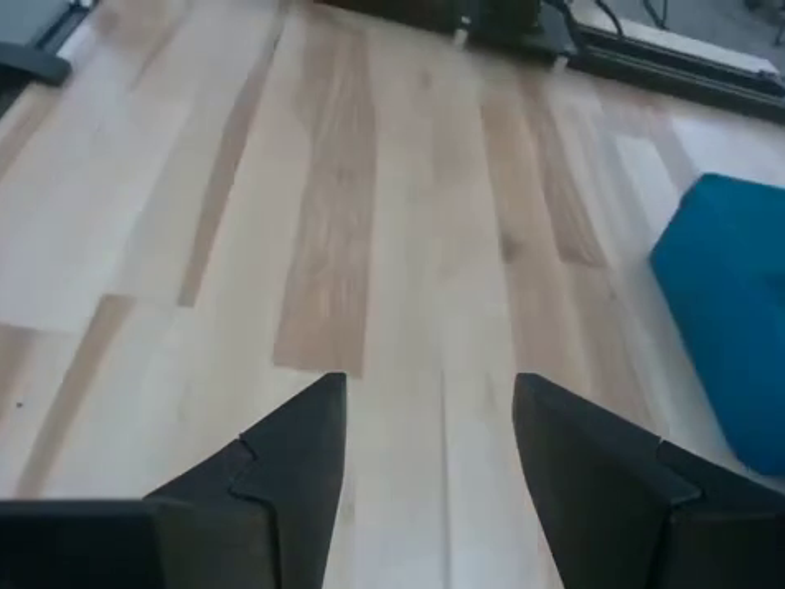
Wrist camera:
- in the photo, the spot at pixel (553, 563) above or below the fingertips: Below
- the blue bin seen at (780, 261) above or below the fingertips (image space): Above
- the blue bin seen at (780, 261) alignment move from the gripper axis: Right 30.0 centimeters, then down 6.0 centimeters
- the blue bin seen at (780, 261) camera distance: 41.3 centimeters
